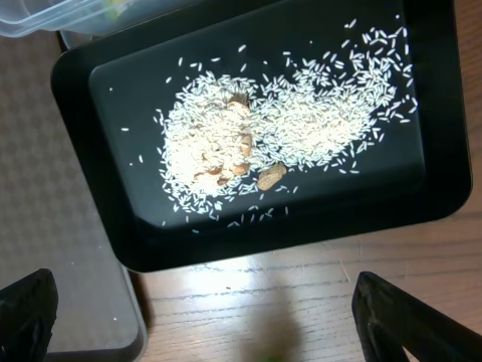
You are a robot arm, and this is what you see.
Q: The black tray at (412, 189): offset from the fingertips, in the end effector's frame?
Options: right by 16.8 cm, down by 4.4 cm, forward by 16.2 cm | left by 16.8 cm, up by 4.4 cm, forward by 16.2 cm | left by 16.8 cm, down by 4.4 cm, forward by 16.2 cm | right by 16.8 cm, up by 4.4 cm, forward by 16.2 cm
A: right by 16.8 cm, down by 4.4 cm, forward by 16.2 cm
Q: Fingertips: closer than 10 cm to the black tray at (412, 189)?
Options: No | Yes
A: No
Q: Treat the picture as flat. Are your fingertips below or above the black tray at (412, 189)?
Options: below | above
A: below
